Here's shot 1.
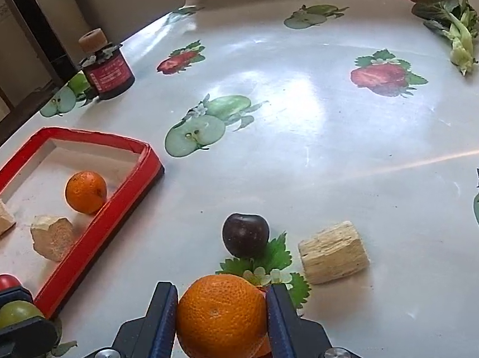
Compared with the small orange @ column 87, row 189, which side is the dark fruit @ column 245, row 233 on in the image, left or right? Right
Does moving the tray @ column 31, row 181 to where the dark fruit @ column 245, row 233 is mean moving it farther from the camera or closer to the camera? Closer
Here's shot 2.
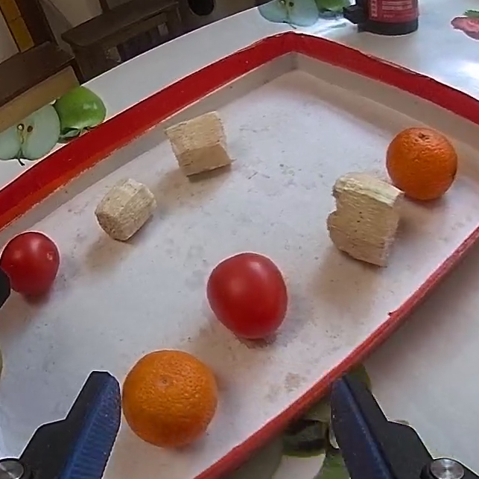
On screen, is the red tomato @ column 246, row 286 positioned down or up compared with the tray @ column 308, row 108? Down
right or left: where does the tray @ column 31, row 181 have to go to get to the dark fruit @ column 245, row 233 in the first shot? Right
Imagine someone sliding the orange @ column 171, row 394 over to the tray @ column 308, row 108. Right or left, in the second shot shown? Right
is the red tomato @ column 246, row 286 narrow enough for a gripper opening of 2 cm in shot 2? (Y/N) N
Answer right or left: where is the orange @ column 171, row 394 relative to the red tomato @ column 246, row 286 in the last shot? Left
